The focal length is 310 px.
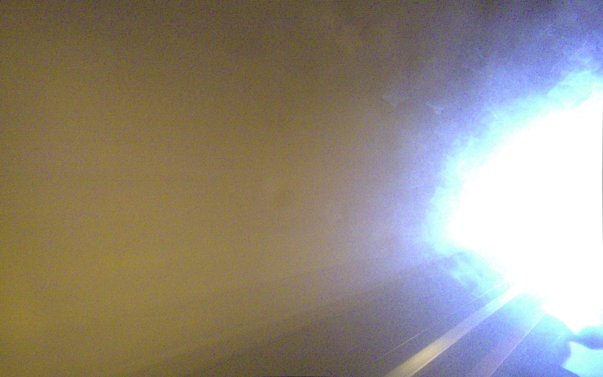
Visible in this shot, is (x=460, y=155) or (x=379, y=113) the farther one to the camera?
(x=460, y=155)

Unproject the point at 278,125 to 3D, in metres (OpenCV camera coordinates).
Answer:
(-0.20, -0.61, 3.33)

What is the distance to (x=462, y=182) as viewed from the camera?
6.35m

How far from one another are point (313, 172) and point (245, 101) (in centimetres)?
114

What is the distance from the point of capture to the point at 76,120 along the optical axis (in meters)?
2.18

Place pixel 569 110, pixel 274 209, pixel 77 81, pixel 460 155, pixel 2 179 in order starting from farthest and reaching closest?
pixel 569 110, pixel 460 155, pixel 274 209, pixel 77 81, pixel 2 179

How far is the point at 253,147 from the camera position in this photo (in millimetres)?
3167

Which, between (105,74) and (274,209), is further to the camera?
(274,209)

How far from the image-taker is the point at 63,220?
210cm

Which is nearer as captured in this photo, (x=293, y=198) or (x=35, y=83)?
(x=35, y=83)

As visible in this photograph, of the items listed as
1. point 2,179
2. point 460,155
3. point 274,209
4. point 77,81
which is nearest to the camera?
point 2,179

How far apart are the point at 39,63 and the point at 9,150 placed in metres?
0.57

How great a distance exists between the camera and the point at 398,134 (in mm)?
4811

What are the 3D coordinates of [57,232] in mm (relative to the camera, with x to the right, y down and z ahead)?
(-1588, 306, 2065)

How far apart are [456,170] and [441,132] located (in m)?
1.03

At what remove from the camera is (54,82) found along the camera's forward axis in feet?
6.85

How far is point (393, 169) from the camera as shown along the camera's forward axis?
4691mm

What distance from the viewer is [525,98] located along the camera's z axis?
867 centimetres

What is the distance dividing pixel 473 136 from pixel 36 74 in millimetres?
7226

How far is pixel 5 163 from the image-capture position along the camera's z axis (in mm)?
1952

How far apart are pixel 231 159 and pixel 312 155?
3.39ft

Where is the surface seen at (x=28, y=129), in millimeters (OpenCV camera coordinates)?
(-1737, -346, 2013)

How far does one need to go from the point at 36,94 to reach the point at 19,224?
2.67 ft
